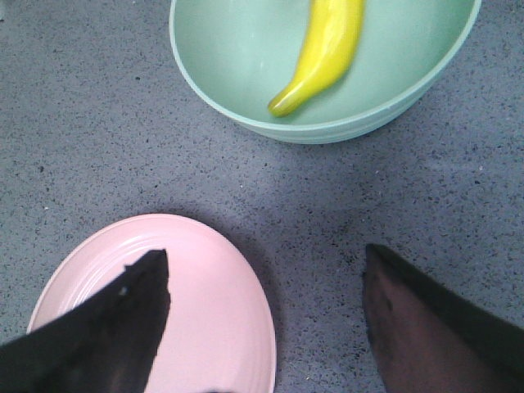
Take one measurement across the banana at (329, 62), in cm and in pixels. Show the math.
Physical size ~ 3.6 cm
Endpoints: (300, 50), (347, 69)
Size in the image = sqrt((347 - 300)**2 + (69 - 50)**2) = 51 px
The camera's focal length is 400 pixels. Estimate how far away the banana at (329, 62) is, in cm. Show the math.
Distance = focal length * physical size / size in the image = 400 * 3.6 / 51 = 28.2 cm
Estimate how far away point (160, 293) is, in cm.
10.7
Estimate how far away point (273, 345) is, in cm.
26.2
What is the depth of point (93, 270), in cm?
32.4
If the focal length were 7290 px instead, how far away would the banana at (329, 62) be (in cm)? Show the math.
Distance = focal length * physical size / size in the image = 7290 * 3.6 / 51 = 514.6 cm
